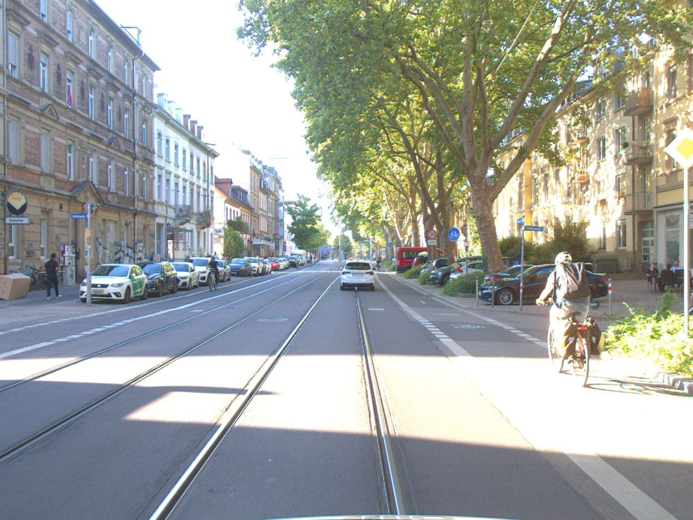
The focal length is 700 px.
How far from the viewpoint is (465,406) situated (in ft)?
24.4

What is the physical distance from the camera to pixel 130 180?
47997 millimetres

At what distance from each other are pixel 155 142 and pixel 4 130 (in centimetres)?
2395

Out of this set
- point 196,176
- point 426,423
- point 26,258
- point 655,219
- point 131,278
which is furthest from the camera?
point 196,176

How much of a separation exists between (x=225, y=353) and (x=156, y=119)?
45848 millimetres

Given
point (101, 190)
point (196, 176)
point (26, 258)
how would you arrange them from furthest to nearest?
point (196, 176)
point (101, 190)
point (26, 258)

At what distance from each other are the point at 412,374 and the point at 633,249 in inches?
1434

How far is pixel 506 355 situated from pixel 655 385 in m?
2.86

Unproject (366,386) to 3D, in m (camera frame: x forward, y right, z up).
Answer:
(8.59, 0.24, -1.48)

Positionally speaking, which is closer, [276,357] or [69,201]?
[276,357]

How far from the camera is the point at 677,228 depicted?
36500mm

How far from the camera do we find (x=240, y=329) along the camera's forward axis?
15841 millimetres

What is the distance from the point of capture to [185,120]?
66265 millimetres

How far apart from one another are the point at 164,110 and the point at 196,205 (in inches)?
498

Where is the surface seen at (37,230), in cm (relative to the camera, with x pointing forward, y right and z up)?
(3358, -1466, 132)

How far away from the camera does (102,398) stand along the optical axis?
8089 millimetres

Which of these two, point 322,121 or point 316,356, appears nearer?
point 316,356

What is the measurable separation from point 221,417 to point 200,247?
2566 inches

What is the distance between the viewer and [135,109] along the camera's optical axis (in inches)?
1918

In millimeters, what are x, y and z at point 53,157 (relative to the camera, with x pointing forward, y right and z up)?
(35422, -14675, 4898)

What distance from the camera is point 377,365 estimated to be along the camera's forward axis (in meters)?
10.1

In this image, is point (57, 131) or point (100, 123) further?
point (100, 123)

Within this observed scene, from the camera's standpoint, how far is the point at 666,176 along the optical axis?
37606 millimetres
